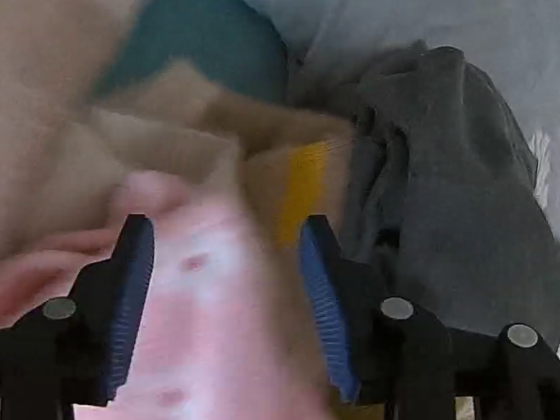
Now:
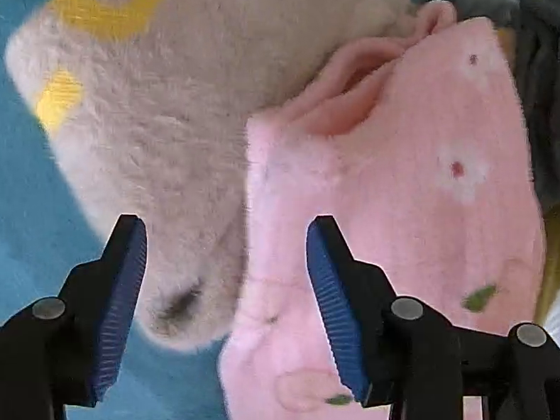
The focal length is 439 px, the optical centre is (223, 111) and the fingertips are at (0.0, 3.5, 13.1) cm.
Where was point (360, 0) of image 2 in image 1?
[52, 174]
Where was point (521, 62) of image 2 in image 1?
[353, 194]
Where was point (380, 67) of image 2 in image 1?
[50, 287]
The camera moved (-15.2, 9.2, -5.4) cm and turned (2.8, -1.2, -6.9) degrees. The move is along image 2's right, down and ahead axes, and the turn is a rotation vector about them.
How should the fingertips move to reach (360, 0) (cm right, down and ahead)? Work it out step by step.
Match in image 1: (52, 174)
Lens distortion: significant, but it mostly cancels in the depth
With the camera's turn undone = (52, 174) rotated by (-2.8, 1.2, 6.9) degrees = (54, 175)
Disparity in x = 54 - 360 = -306 px
Pixels from centre = 54 - 223 = -169 px
Depth = (focal length × move right - pixels from centre × move ahead) / disparity = (439 × (-15.2) - (-169) × (-5.4)) / (-306) = (-6672.8 - 912.6) / (-306) = -7585.4 / (-306) = 24.8 cm
Right of the camera ≈ 8.2 cm
Down from the camera ≈ -6.7 cm
From the fingertips = (right, down, depth) - fingertips = (8.2, -6.7, 24.8) - (0.0, 3.5, 13.1) = (8.2, -10.2, 11.7) cm
Between the fingers? no
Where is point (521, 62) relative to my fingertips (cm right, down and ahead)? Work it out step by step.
Match in image 1: (353, 194)
Lens distortion: too large to triangulate
Estimated depth ≈ 26.1 cm
Right of the camera ≈ 21.4 cm
Down from the camera ≈ -3.5 cm
From the fingertips = (right, down, depth) - fingertips = (21.4, -3.5, 26.1) - (0.0, 3.5, 13.1) = (21.4, -7.0, 13.0) cm
Between the fingers? no
